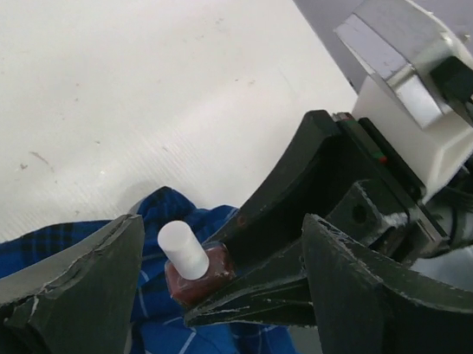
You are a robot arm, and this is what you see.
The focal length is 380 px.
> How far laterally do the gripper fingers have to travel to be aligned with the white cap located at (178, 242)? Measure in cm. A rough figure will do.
2 cm left
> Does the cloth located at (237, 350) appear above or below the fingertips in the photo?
below
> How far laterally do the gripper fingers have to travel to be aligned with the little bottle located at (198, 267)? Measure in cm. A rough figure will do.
1 cm left
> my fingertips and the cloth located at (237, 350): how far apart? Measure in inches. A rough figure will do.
about 9 in
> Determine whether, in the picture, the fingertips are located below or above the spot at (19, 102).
below
